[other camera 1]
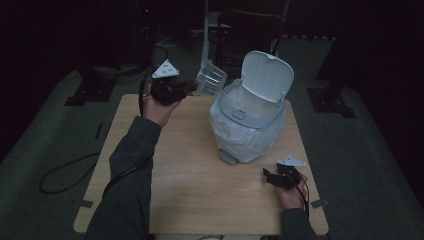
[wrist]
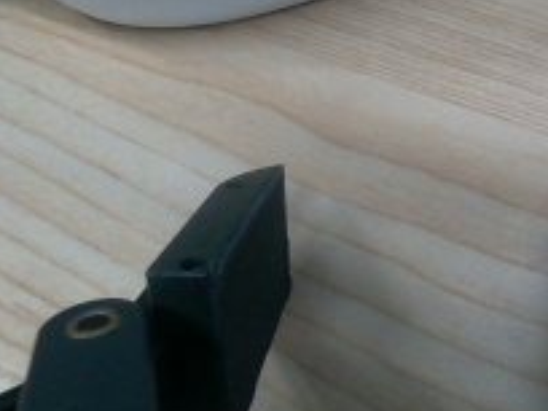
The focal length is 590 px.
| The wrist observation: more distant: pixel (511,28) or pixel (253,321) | pixel (511,28) |
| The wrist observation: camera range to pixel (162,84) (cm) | 13.8 |
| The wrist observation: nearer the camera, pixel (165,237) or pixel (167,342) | pixel (167,342) |
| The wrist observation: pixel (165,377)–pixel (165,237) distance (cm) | 5.2 |
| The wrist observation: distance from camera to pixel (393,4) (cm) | 13.9 |
